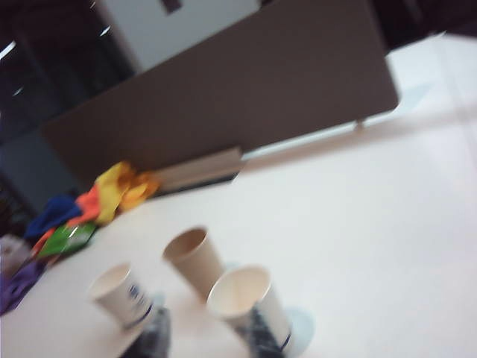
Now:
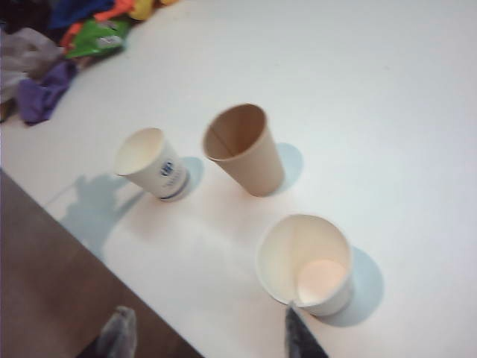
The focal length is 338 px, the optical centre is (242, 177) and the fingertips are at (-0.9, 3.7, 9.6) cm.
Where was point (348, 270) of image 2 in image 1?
[271, 282]
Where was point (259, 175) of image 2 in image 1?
[206, 276]
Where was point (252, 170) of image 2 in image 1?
[200, 269]
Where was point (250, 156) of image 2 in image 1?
[197, 253]
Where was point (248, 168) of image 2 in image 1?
[197, 265]
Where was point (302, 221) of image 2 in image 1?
[239, 275]
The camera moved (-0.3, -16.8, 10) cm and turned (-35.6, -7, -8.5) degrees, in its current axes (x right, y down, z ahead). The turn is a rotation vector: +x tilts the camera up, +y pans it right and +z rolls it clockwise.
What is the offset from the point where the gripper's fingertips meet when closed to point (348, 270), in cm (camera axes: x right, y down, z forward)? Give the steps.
Same point in image 1: (271, 282)
Lens distortion: small
Without the rotation = (271, 282) rotated by (35.6, 7, 8.5) degrees = (315, 72)
Disparity in y = 72 − 270 = -198 px
Pixels from centre = 72 − 177 = -105 px
Depth = (focal length × move down − pixels from centre × move ahead) ÷ disparity = (338 × (-16.8) − (-105) × 10) ÷ (-198) = (-5678.4 − (-1050)) ÷ (-198) = -4628.4 ÷ (-198) = 23.4 cm
Right of the camera = (x − centre x) × depth ÷ focal length = (348 − 242) × 23.4 ÷ 338 = 7.3 cm
Down from the camera = (y − centre y) × depth ÷ focal length = (270 − 177) × 23.4 ÷ 338 = 6.4 cm
From the fingertips = (right, down, depth) − fingertips = (7.3, 6.4, 23.4) − (-0.9, 3.7, 9.6) = (8.2, 2.7, 13.8) cm
If I closed now, would that point be between the fingertips? no
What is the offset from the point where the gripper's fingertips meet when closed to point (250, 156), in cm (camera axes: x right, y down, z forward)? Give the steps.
Same point in image 1: (197, 253)
Lens distortion: small
Without the rotation = (197, 253) rotated by (35.6, 7, 8.5) degrees = (244, 30)
Disparity in y = 30 − 156 = -126 px
Pixels from centre = 30 − 177 = -147 px
Depth = (focal length × move down − pixels from centre × move ahead) ÷ disparity = (338 × (-16.8) − (-147) × 10) ÷ (-126) = (-5678.4 − (-1470)) ÷ (-126) = -4208.4 ÷ (-126) = 33.4 cm
Right of the camera = (x − centre x) × depth ÷ focal length = (250 − 242) × 33.4 ÷ 338 = 0.8 cm
Down from the camera = (y − centre y) × depth ÷ focal length = (156 − 177) × 33.4 ÷ 338 = -2.1 cm
From the fingertips = (right, down, depth) − fingertips = (0.8, -2.1, 33.4) − (-0.9, 3.7, 9.6) = (1.7, -5.8, 23.8) cm
If I closed now, would that point be between the fingertips? no
